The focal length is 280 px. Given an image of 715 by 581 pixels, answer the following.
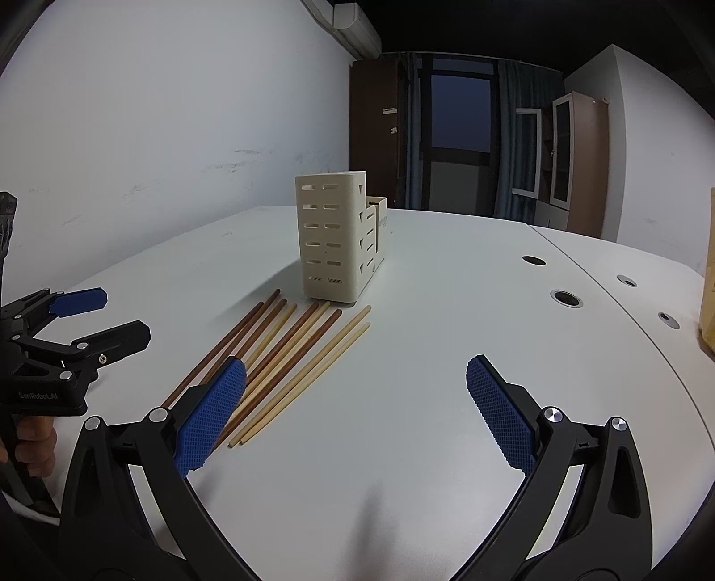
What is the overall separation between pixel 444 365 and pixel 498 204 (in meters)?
3.25

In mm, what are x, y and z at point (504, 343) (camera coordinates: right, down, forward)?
(174, 70, 283)

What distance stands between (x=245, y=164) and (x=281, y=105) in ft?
1.59

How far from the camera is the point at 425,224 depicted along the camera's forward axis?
2.665 feet

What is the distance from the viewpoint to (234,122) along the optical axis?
1.00m

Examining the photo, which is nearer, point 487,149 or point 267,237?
point 267,237

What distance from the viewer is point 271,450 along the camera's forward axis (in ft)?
0.55

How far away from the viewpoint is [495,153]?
2805 mm

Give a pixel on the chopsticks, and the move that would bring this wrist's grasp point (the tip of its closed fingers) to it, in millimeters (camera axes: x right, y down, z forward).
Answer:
(286, 358), offset (-70, 39, 136)

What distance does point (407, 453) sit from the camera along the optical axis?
0.550 feet

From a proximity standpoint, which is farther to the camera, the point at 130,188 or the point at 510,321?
the point at 130,188

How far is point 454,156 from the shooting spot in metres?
3.06

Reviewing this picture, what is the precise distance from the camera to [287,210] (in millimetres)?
1070

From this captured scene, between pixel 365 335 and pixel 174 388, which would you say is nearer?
pixel 174 388

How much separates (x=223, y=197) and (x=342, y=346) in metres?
1.05

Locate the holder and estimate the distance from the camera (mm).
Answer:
[335,248], 331 mm

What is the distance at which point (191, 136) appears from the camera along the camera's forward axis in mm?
809

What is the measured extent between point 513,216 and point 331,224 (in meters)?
3.23

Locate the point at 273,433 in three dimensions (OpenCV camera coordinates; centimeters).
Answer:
(-6.3, 11.6, 18.2)
